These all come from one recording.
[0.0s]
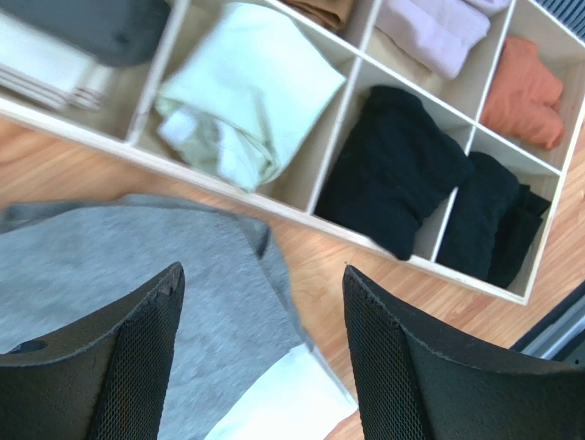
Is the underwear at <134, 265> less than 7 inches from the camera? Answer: no
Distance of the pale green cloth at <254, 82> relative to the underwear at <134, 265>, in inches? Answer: The actual distance between the underwear at <134, 265> and the pale green cloth at <254, 82> is close to 5.4 inches.
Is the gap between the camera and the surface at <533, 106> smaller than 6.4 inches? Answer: no
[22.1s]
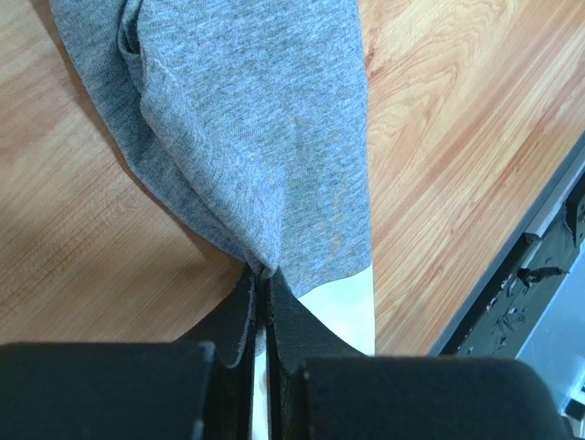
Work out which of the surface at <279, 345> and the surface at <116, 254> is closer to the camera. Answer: Of the surface at <279, 345> and the surface at <116, 254>, nearest the camera position is the surface at <279, 345>.
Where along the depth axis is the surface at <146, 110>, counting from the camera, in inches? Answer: From the lens, the surface at <146, 110> is about 4.1 inches away.
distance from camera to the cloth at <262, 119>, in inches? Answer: As far as I can tell, the cloth at <262, 119> is 4.9 inches from the camera.
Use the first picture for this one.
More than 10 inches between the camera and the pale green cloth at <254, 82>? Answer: no
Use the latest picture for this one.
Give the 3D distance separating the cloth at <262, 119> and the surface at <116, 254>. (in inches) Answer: distance from the cloth at <262, 119> to the surface at <116, 254> is roughly 2.4 inches
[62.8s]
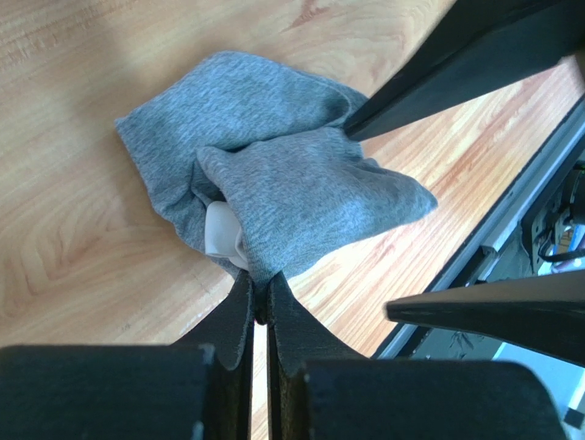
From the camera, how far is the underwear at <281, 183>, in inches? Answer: Along the camera's viewing axis, the underwear at <281, 183> is 5.2 inches out.
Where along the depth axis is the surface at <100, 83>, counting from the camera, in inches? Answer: The distance from the camera to the surface at <100, 83> is 4.8 inches.
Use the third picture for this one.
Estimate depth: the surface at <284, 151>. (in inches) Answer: The estimated depth of the surface at <284, 151> from the camera is 5.6 inches.
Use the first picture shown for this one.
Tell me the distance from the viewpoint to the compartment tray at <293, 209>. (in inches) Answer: The compartment tray at <293, 209> is at a depth of 9.5 inches.
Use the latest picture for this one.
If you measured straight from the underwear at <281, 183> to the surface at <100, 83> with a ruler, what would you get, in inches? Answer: Straight-line distance, the underwear at <281, 183> to the surface at <100, 83>: 2.6 inches.
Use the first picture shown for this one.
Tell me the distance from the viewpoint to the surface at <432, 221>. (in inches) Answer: The surface at <432, 221> has a depth from the camera of 11.7 inches.
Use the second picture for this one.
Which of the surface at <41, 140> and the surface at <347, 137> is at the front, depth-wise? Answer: Of the surface at <41, 140> and the surface at <347, 137>, the lower depth value goes to the surface at <41, 140>.
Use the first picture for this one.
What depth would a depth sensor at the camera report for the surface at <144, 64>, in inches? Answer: The depth of the surface at <144, 64> is 9.4 inches.
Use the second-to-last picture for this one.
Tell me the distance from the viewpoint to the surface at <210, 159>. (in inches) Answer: The surface at <210, 159> sits 4.5 inches from the camera.
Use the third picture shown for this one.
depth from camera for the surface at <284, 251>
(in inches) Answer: Relative to the camera, the surface at <284, 251> sits at a depth of 5.0 inches.
